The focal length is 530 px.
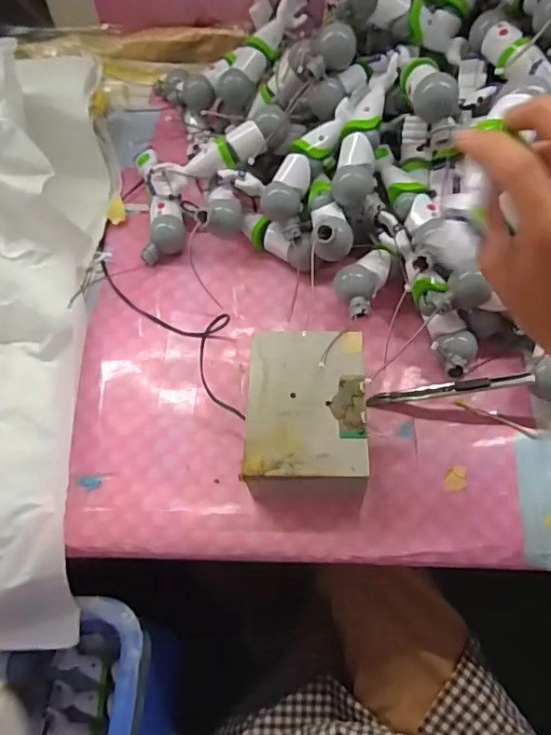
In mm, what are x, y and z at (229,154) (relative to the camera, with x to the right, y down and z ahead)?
(-43, -203, 514)

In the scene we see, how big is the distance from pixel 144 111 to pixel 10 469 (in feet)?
1.502

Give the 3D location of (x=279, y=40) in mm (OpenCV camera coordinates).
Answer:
(5, -357, 589)

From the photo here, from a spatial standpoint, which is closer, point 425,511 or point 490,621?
point 425,511

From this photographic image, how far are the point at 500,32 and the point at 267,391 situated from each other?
0.373m

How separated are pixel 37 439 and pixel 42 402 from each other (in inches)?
1.36

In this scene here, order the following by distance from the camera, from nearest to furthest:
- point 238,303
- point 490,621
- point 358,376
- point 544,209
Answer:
point 544,209 → point 358,376 → point 238,303 → point 490,621

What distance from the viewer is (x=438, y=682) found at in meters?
0.459

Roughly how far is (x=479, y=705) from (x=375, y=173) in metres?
0.483

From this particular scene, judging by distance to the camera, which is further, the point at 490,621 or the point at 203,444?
the point at 490,621

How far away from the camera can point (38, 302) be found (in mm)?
483

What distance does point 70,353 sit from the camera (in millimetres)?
471

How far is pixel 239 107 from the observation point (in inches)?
23.19

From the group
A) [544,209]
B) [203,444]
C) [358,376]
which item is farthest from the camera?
[203,444]

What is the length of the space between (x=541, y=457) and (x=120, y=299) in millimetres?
407

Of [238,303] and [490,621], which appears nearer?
[238,303]

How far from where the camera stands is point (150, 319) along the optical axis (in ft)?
1.674

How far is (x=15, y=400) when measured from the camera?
471 millimetres

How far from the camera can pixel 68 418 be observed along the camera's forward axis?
452 millimetres

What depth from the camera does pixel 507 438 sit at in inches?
16.97

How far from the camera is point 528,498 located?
0.410 metres

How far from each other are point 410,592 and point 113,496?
0.297m

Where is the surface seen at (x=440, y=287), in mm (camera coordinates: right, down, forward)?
(143, -69, 453)
